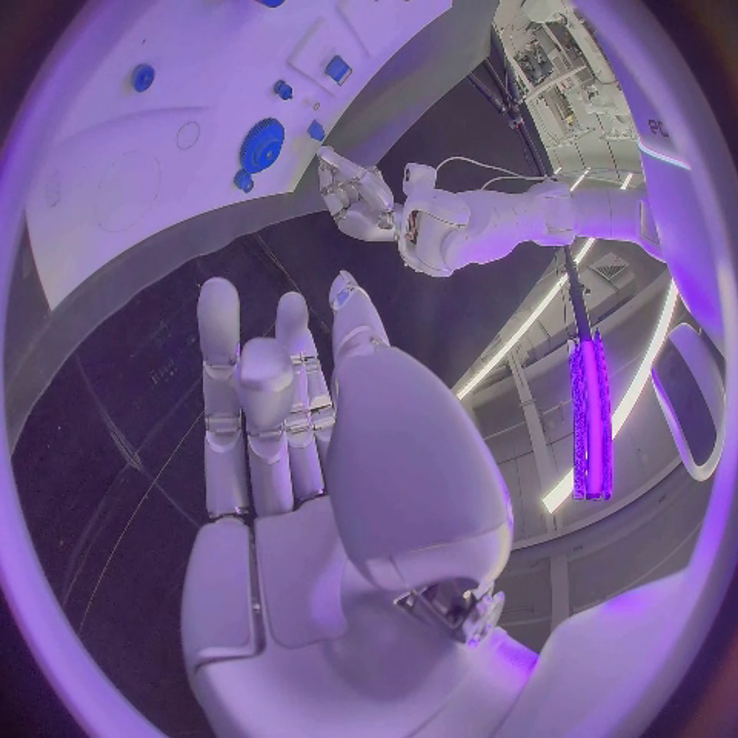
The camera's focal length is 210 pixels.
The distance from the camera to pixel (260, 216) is 12 inches.
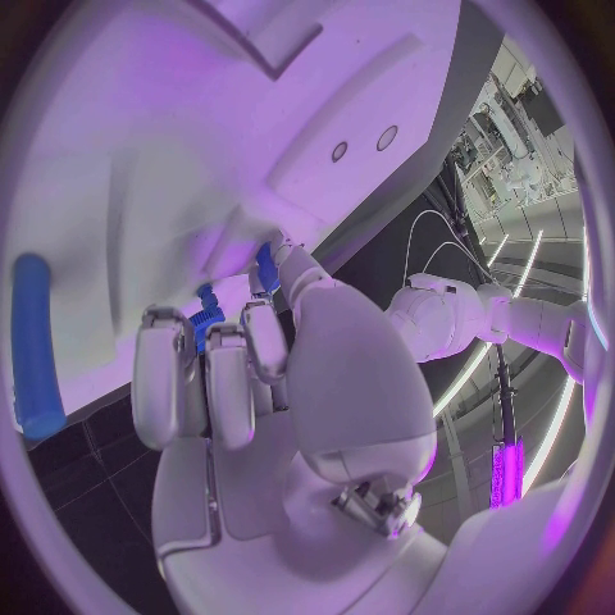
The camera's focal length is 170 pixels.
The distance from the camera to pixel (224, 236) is 4 inches.
